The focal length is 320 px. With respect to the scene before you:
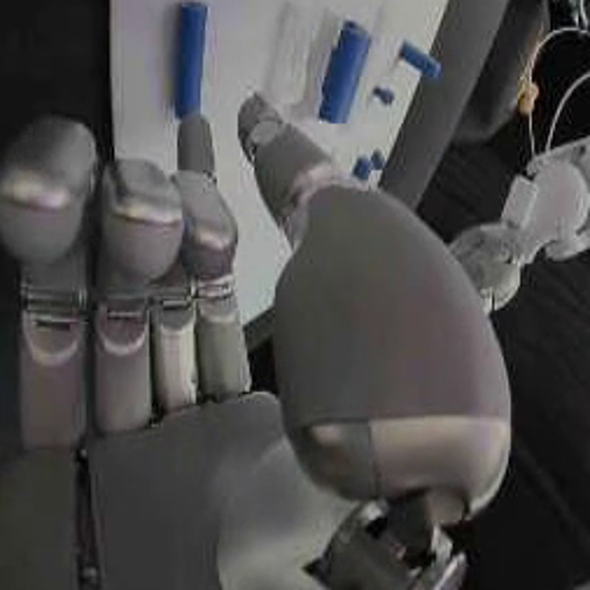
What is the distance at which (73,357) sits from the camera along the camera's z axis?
73 mm

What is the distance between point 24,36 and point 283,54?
0.501 feet

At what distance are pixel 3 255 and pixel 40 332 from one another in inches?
4.73

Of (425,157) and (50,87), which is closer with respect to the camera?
(50,87)

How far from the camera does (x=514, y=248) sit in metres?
0.343

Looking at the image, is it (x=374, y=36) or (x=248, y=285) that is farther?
(x=248, y=285)

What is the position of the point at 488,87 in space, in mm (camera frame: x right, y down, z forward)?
(882, -670, 1107)

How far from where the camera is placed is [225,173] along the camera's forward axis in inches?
8.15

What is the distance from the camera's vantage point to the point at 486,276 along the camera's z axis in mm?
344

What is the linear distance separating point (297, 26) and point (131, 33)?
110mm

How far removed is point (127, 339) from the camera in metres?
0.087

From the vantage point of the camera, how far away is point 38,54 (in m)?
0.086

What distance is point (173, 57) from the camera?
129 mm

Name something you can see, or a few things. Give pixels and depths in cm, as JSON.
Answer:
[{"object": "bar", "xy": [190, 54], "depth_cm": 12.1}]

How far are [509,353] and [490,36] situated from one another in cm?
107.0

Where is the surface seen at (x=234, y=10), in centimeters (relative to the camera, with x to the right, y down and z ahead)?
(-3.0, -12.2, 13.5)

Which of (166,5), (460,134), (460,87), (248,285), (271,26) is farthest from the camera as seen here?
(460,134)

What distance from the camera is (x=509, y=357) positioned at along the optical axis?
3.900 feet
